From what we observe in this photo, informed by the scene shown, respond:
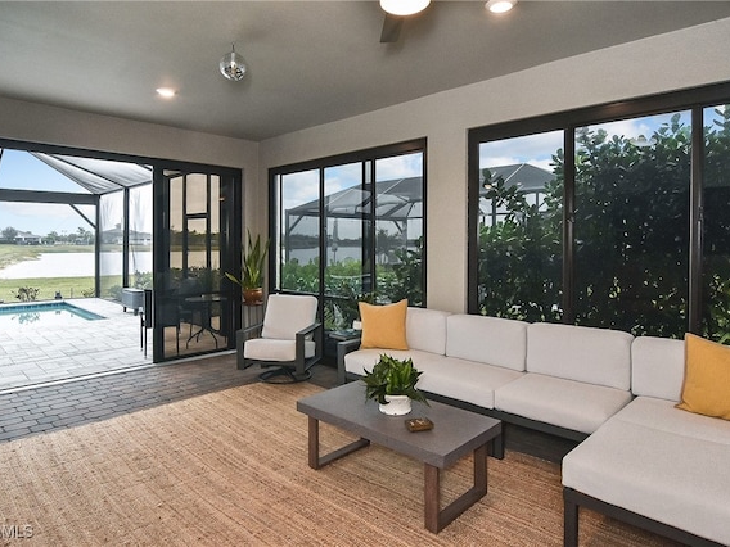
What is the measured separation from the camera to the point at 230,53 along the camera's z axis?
322 cm

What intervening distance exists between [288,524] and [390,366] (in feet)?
3.26

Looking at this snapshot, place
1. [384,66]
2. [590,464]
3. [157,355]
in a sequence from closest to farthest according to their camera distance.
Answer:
1. [590,464]
2. [384,66]
3. [157,355]

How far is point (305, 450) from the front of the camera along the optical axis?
10.7 feet

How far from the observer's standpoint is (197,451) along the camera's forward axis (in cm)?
324

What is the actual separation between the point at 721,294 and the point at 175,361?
5.62m

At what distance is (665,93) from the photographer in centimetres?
329

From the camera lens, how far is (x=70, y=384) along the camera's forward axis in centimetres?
483

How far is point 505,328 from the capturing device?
372 centimetres

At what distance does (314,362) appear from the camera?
488cm

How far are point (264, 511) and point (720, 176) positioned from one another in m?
3.58

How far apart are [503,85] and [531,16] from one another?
1103mm

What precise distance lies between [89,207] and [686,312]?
11364mm

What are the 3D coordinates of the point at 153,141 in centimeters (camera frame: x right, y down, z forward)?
(-257, -160, 556)

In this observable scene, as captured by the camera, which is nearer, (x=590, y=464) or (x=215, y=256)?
(x=590, y=464)

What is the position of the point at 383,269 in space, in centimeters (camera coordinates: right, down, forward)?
(21, -5, 522)

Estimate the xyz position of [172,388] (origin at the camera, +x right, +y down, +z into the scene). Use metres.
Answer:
(-1.98, 1.18, 4.71)

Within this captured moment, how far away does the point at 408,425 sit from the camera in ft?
8.33

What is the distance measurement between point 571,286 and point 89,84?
452 centimetres

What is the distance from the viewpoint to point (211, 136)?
6105 mm

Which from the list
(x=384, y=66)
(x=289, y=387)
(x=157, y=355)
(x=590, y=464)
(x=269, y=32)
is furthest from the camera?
(x=157, y=355)

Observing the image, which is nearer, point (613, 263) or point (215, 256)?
point (613, 263)

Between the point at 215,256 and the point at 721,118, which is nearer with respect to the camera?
the point at 721,118
